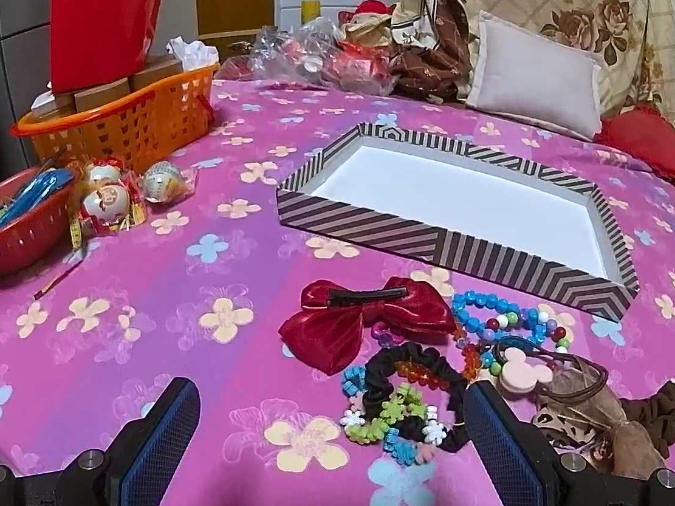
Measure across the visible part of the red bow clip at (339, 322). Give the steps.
Real size ~ 10.7 cm
Edges: (284, 342), (434, 289)
Size in pixels = sqrt((434 - 284)**2 + (342 - 289)**2) = 159 px
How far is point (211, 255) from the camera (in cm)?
31.1
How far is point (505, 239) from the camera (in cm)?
33.2
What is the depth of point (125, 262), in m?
0.304
